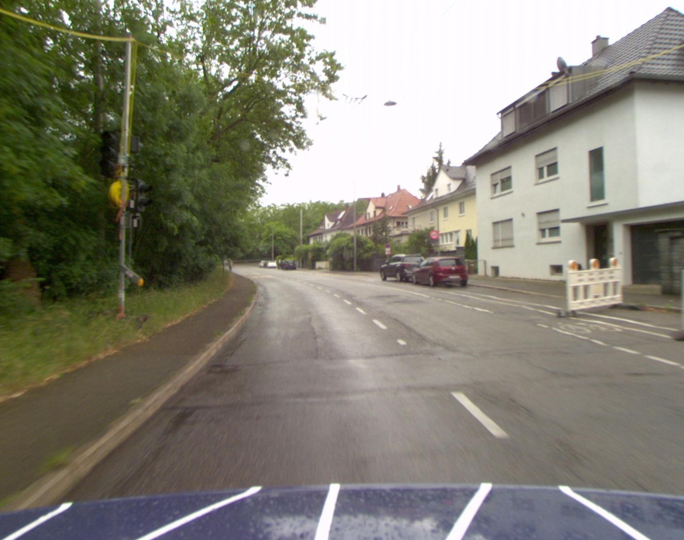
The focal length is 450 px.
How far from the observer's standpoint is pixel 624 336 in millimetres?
8418

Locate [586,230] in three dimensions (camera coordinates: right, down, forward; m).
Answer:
(10.45, -1.71, 19.30)

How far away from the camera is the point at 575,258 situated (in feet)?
65.7

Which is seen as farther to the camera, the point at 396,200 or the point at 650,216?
the point at 396,200

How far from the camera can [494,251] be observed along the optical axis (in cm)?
2687

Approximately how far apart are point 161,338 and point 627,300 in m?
12.9

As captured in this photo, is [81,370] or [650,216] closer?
[81,370]

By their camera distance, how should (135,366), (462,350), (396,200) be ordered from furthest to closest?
(396,200)
(462,350)
(135,366)

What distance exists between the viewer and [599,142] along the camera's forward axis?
60.2 ft

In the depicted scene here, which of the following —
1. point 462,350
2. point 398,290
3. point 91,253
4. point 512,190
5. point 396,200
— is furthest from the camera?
point 396,200

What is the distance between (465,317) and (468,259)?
2182 cm

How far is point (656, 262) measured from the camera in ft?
50.6

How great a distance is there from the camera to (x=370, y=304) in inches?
612

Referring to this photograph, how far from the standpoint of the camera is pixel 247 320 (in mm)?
11832

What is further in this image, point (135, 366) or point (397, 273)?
point (397, 273)

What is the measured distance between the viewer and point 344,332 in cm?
1007

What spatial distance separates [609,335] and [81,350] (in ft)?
30.2

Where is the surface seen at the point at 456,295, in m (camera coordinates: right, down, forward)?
(4.44, 0.99, 17.56)

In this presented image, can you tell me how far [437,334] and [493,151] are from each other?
761 inches

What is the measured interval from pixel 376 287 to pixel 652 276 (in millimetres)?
11898

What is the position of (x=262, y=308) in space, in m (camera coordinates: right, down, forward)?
(-2.74, 1.33, 15.39)

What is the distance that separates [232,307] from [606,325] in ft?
34.6

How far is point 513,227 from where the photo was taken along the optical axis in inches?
978
